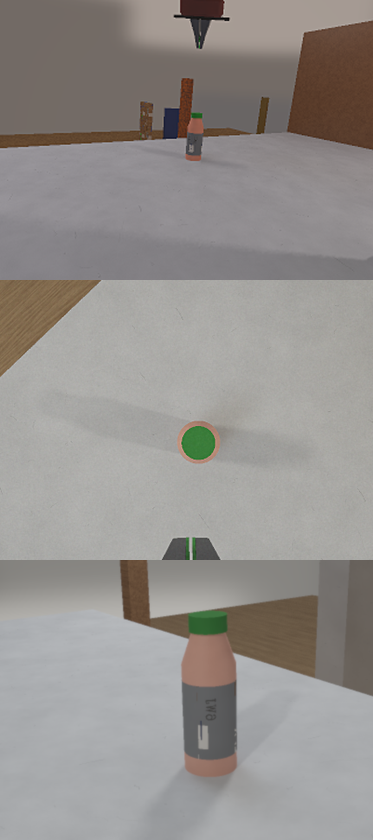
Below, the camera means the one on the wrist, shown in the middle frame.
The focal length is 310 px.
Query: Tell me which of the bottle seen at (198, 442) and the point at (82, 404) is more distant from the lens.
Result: the point at (82, 404)
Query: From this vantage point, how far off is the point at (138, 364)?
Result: ~16.0 inches
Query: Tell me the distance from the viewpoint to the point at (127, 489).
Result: ~15.7 inches
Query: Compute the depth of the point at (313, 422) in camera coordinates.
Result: ~15.5 inches
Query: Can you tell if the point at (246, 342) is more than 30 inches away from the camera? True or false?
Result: false
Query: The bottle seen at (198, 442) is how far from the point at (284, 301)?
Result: ~9.8 inches
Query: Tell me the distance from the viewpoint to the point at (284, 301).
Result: ~15.9 inches
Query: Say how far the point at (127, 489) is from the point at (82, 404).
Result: ~4.9 inches
